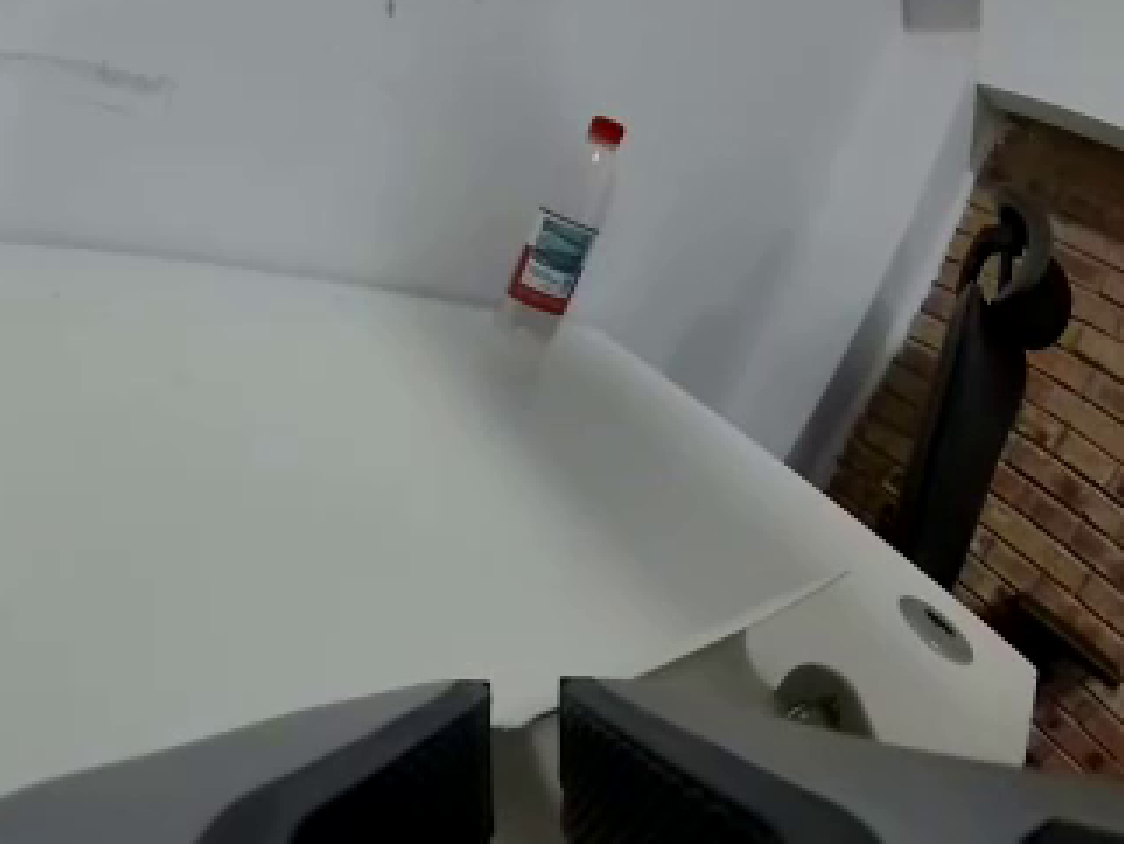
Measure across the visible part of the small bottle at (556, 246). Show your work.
Physical size ≈ 22.0 cm
Opposite edges: (525, 327), (605, 122)
Apparent size = sqrt((605 - 525)^2 + (327 - 122)^2) = 220 px
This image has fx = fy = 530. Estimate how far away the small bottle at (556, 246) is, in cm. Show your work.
Distance from the camera = focal length * physical size / apparent size = 530 * 22.0 / 220 = 53.0 cm
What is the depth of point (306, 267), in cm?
48.7
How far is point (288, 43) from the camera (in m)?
0.373
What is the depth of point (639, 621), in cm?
23.5
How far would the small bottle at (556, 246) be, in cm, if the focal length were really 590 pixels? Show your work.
Distance from the camera = focal length * physical size / apparent size = 590 * 22.0 / 220 = 59.0 cm
